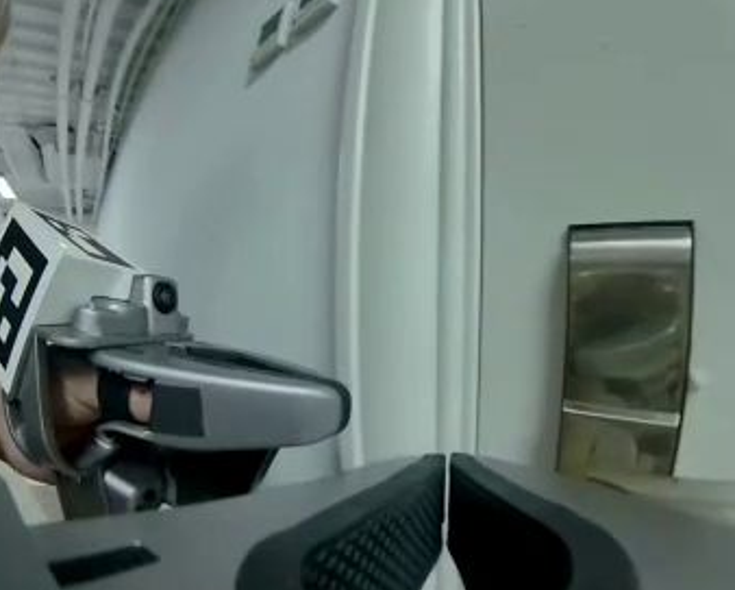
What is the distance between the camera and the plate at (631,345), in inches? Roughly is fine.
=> 5 in
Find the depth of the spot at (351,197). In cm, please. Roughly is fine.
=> 25 cm
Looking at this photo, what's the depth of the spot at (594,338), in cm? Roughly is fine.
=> 15 cm
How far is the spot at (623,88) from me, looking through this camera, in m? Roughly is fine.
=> 0.13 m
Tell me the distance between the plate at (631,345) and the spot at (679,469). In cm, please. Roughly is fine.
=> 8 cm
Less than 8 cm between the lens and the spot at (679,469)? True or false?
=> false
